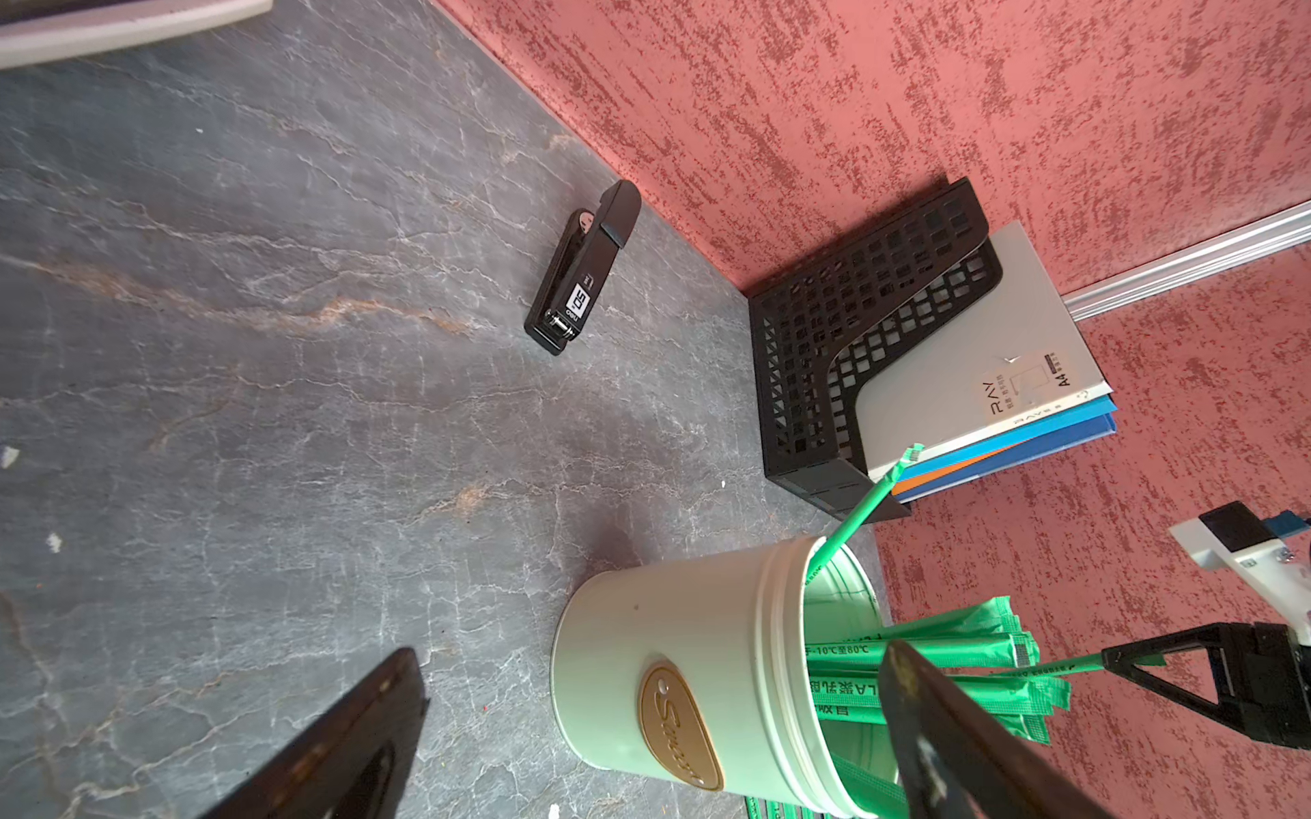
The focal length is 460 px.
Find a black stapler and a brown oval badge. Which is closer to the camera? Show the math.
Black stapler: at (594, 237), depth ~ 34.4 cm
Brown oval badge: at (676, 735), depth ~ 20.7 cm
Compare the depths: 20.7 < 34.4
Closer to the camera: brown oval badge
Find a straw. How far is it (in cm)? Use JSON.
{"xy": [835, 544], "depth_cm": 22.3}
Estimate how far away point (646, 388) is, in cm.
41.6
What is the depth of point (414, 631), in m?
0.219
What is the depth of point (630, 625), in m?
0.241
